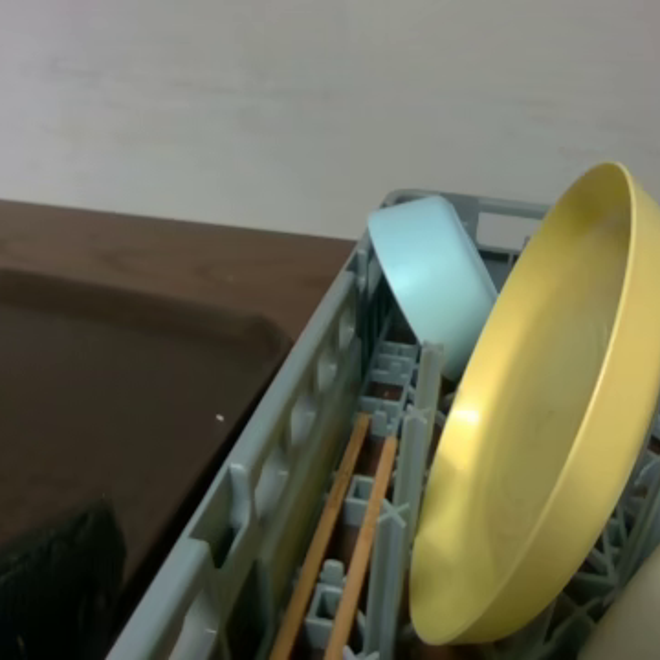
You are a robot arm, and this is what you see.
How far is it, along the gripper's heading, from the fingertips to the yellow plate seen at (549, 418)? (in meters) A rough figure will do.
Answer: Estimated 0.15 meters.
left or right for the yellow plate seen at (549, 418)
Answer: Confirmed: right.
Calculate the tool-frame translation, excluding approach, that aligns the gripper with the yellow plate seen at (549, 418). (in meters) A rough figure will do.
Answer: Move 0.06 meters right and 0.08 meters down.
